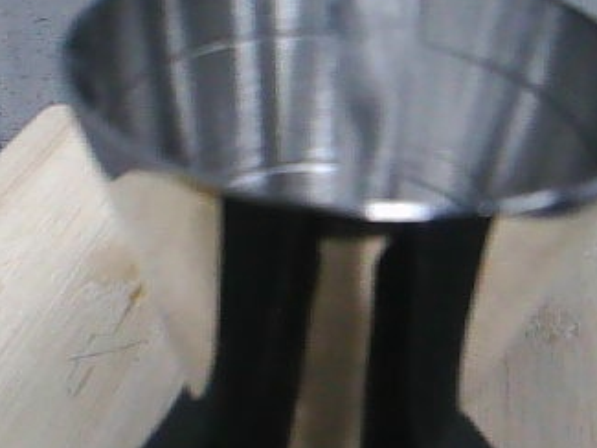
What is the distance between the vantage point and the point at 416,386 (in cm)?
6.8

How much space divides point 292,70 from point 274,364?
38 millimetres

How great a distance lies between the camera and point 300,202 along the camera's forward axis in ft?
0.17

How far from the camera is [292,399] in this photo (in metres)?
0.07

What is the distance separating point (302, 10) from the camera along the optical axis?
9.1 centimetres

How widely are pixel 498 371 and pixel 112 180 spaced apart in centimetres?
19.4

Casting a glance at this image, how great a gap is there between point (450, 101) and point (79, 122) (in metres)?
0.04

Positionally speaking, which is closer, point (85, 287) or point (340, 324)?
point (340, 324)

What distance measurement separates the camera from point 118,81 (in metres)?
0.08

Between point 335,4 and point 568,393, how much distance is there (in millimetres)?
172

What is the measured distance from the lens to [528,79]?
84 millimetres

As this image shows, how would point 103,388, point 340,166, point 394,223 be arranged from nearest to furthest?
1. point 394,223
2. point 340,166
3. point 103,388

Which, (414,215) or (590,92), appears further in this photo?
(590,92)

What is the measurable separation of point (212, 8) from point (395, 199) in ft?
0.09

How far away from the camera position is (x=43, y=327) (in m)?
0.25

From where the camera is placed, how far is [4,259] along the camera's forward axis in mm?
271

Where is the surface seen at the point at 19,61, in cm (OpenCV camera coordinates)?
(-13.0, -7.6, 42.3)

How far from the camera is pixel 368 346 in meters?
0.06

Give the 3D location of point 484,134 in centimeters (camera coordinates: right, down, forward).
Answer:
(1.8, -0.9, 8.8)

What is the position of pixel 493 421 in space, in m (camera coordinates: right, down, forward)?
(0.048, 0.048, 0.226)

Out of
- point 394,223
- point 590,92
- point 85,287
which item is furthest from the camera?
point 85,287

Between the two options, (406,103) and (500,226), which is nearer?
(500,226)

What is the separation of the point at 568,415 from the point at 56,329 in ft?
0.44
